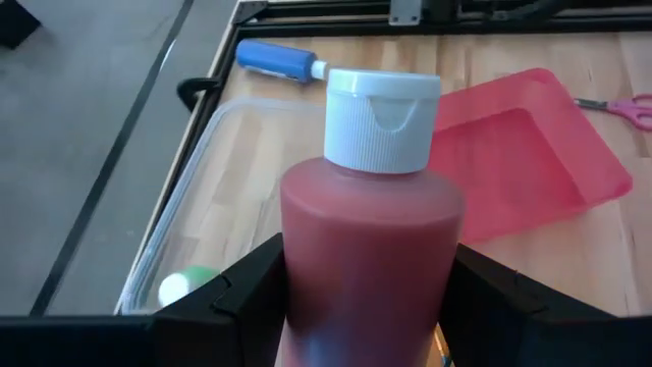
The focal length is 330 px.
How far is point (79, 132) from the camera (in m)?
1.836
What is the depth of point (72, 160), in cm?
175.2
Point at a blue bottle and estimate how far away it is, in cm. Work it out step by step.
Pixel: (281, 61)
Opposite edges: (278, 77), (285, 47)
Span in pixels = sqrt((285 - 278)**2 + (77 - 47)**2) = 31 px
Actual span ~ 4.8 cm
Depth = focal length * actual span / span in pixels = 330 * 4.8 / 31 = 51.1 cm
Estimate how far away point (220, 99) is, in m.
0.569
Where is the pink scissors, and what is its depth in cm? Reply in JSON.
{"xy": [626, 107], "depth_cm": 43.9}
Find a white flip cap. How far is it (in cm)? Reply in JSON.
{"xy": [381, 102], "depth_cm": 7.3}
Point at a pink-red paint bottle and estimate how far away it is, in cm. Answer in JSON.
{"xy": [372, 210], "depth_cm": 7.2}
